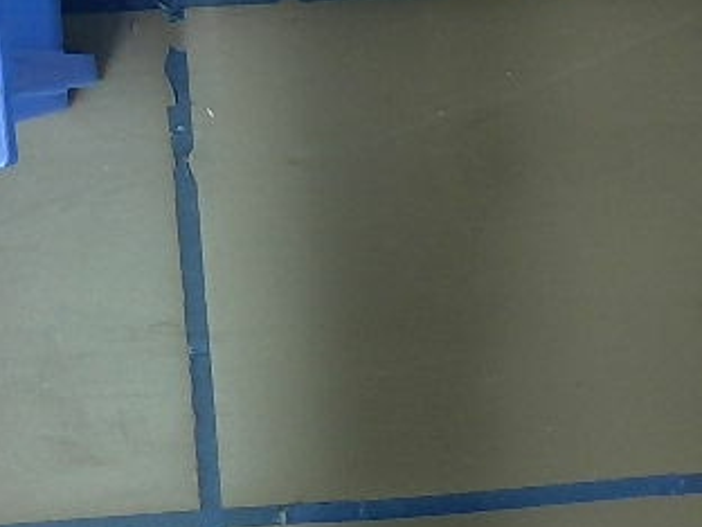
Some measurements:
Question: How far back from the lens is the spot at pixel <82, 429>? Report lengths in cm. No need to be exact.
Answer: 48 cm.

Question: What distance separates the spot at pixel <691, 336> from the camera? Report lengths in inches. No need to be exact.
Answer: 19 in.

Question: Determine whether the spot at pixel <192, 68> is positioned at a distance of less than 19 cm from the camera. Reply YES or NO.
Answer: NO.

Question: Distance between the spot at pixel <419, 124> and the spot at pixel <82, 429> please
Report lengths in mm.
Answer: 208 mm.

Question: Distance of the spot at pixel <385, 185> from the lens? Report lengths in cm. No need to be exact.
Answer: 47 cm.

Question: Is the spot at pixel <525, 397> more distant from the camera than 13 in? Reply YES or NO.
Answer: YES.

